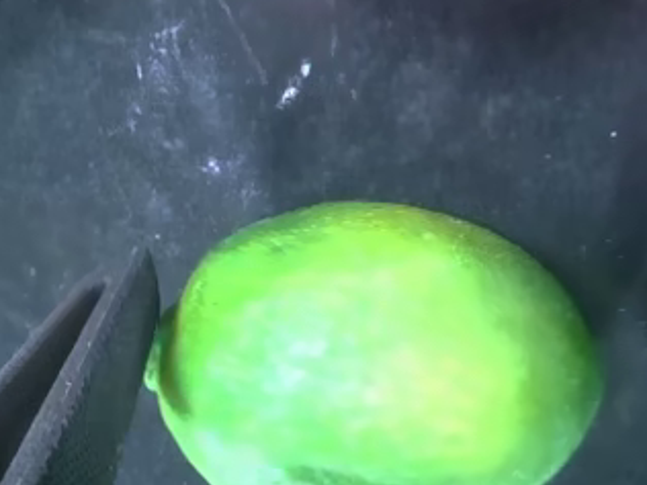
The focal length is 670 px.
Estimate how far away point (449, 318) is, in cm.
10.8
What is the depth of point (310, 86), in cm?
13.2
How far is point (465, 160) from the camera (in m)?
0.135
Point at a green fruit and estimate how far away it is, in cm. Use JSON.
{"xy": [375, 371], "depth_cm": 10.6}
